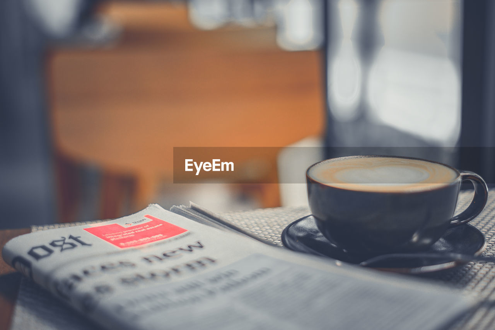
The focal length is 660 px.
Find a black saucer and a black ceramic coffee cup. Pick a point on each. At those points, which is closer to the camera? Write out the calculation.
Black saucer: pixel (325, 247), depth ~ 47.0 cm
Black ceramic coffee cup: pixel (387, 203), depth ~ 42.6 cm
Comparison: 42.6 < 47.0
Answer: black ceramic coffee cup
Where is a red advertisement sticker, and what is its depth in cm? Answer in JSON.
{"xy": [136, 232], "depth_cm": 47.9}
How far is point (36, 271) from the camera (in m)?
0.420
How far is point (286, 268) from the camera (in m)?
0.408
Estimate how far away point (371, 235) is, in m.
0.438
